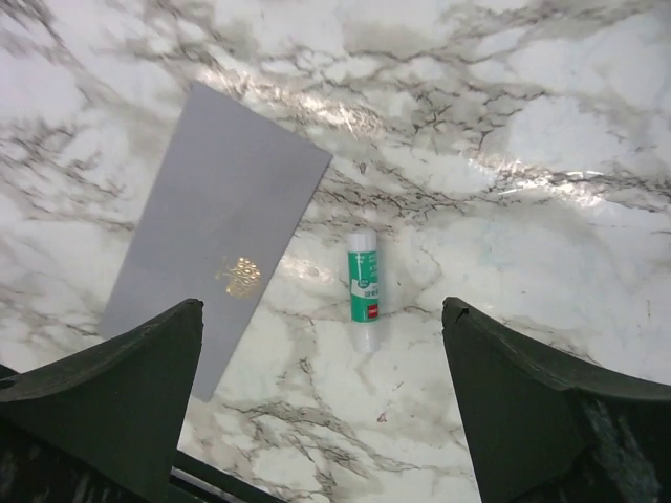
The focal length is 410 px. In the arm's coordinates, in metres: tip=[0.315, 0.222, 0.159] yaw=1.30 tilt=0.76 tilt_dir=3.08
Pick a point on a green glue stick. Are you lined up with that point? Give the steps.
Green glue stick: pixel (362, 241)
Going straight down, the gripper lands at: (365, 259)
Gap right in the image: about -0.002 m
Gap up in the image: about 0.012 m
Image right, in the arm's axes = (cos(yaw), sin(yaw)) = (cos(1.30), sin(1.30)) = (0.267, 0.964)
Image up, in the arm's axes = (-sin(yaw), cos(yaw)) = (-0.964, 0.267)
Move = gap right * image right + gap up * image up = -0.002 * (0.267, 0.964) + 0.012 * (-0.964, 0.267) = (-0.012, 0.001) m
New position = tip + move = (0.315, 0.222) + (-0.012, 0.001) = (0.303, 0.223) m
Distance to move = sqrt((-0.012)^2 + 0.001^2) = 0.012 m
Lined up (within 0.02 m)? 0.012 < 0.02, so yes
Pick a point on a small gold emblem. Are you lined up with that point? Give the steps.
Small gold emblem: pixel (245, 275)
Going straight down, the gripper lands at: (365, 259)
Gap right in the image: about -0.090 m
Gap up in the image: about -0.015 m
Image right, in the arm's axes = (cos(yaw), sin(yaw)) = (cos(1.30), sin(1.30)) = (0.267, 0.964)
Image up, in the arm's axes = (-sin(yaw), cos(yaw)) = (-0.964, 0.267)
Move = gap right * image right + gap up * image up = -0.090 * (0.267, 0.964) + (-0.015) * (-0.964, 0.267) = (-0.010, -0.091) m
New position = tip + move = (0.315, 0.222) + (-0.010, -0.091) = (0.305, 0.131) m
Distance to move = sqrt((-0.010)^2 + (-0.091)^2) = 0.092 m
Lined up (within 0.02 m)? 0.092 >= 0.02, so no
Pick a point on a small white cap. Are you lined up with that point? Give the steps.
Small white cap: pixel (364, 332)
Going straight down, the gripper lands at: (365, 259)
Gap right in the image: about -0.003 m
Gap up in the image: about -0.056 m
Image right, in the arm's axes = (cos(yaw), sin(yaw)) = (cos(1.30), sin(1.30)) = (0.267, 0.964)
Image up, in the arm's axes = (-sin(yaw), cos(yaw)) = (-0.964, 0.267)
Move = gap right * image right + gap up * image up = -0.003 * (0.267, 0.964) + (-0.056) * (-0.964, 0.267) = (0.053, -0.018) m
New position = tip + move = (0.315, 0.222) + (0.053, -0.018) = (0.368, 0.204) m
Distance to move = sqrt(0.053^2 + (-0.018)^2) = 0.056 m
Lined up (within 0.02 m)? 0.056 >= 0.02, so no
